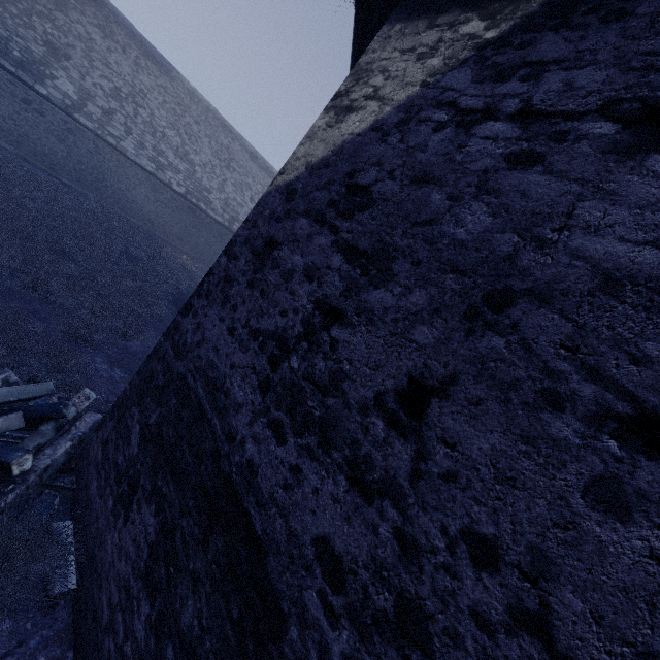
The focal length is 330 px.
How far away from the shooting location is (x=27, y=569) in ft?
10.4

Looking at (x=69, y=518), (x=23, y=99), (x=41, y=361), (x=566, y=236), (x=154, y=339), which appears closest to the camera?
(x=566, y=236)

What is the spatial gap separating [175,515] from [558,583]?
8.87ft

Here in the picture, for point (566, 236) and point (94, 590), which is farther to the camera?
point (94, 590)

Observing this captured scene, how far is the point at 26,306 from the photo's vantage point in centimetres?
658

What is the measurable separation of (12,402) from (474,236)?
5.79 meters

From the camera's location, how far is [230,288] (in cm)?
359

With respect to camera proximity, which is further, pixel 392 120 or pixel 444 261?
pixel 392 120

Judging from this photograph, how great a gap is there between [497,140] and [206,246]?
23.2m

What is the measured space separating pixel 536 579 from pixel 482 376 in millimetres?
845

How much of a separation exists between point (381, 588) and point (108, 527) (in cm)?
308

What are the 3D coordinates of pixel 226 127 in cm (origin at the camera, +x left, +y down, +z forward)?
(791, -1547, 2519)

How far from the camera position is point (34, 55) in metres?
15.3

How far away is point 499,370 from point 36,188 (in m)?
16.1

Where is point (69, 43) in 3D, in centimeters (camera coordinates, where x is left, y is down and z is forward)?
(1322, -1453, 1675)

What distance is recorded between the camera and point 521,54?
92.3 inches

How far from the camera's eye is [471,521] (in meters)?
1.51

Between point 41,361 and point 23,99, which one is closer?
point 41,361

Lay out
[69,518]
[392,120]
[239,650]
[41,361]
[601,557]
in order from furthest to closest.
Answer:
[41,361], [69,518], [392,120], [239,650], [601,557]

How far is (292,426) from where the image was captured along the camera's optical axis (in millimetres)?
2338

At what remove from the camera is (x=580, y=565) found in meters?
1.26

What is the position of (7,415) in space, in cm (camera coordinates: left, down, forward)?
(364, 96, 373)

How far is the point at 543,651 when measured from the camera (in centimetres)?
124
